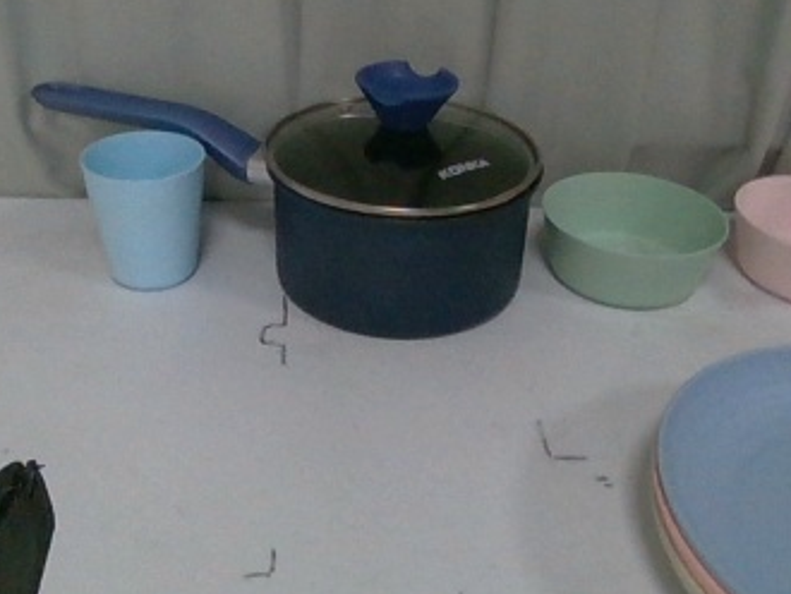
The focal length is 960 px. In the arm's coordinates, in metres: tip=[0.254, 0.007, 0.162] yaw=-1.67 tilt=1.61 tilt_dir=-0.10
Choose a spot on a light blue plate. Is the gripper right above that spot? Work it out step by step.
Light blue plate: at (768, 425)
Where the gripper would land: below the picture
Offset right in the picture ≈ 0.221 m
Offset up in the picture ≈ 0.307 m
Picture right, in the arm's axes = (cos(yaw), sin(yaw)) = (cos(-1.67), sin(-1.67)) = (-0.099, -0.995)
Picture up, in the arm's axes = (-sin(yaw), cos(yaw)) = (0.995, -0.099)
Move = offset right * picture right + offset up * picture up = 0.221 * (-0.099, -0.995) + 0.307 * (0.995, -0.099) = (0.284, -0.250) m
New position = tip + move = (0.254, 0.007) + (0.284, -0.250) = (0.538, -0.243) m
Length of the move = sqrt(0.284^2 + (-0.250)^2) = 0.378 m
Lined up (within 0.02 m)? 0.378 >= 0.02, so no
